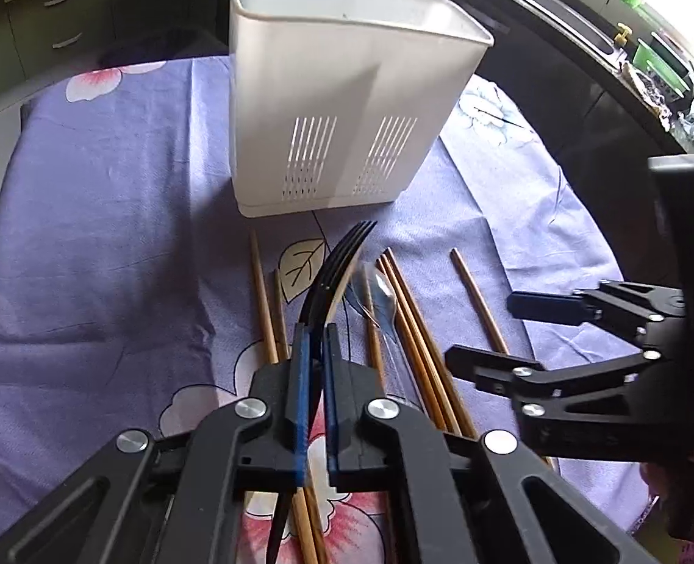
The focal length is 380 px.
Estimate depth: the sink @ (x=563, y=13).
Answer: roughly 76.4 centimeters
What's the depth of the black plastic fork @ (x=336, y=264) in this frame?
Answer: roughly 14.3 centimeters
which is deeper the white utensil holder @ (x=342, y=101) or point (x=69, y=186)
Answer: point (x=69, y=186)
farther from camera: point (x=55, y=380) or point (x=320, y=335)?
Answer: point (x=55, y=380)
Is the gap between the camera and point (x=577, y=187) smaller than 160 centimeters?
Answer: yes
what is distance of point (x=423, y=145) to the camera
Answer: roughly 24.1 centimeters
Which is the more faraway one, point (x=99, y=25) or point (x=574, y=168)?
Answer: point (x=99, y=25)
